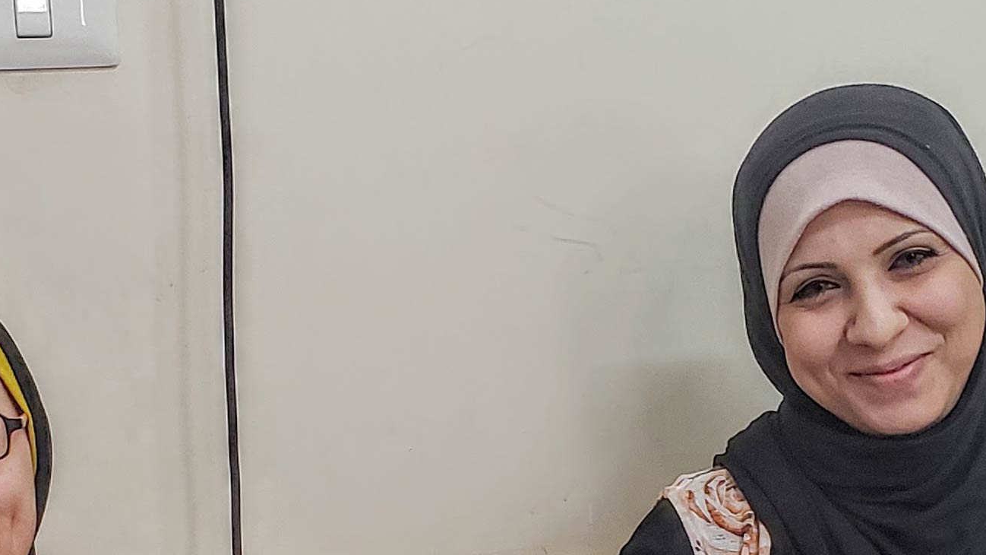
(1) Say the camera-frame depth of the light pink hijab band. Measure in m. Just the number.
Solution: 1.30
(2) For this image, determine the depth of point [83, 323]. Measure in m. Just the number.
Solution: 1.40
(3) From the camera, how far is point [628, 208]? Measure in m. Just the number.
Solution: 1.52
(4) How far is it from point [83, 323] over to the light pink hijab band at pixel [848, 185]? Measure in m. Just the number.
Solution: 0.50
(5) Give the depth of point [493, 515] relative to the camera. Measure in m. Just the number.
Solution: 1.53
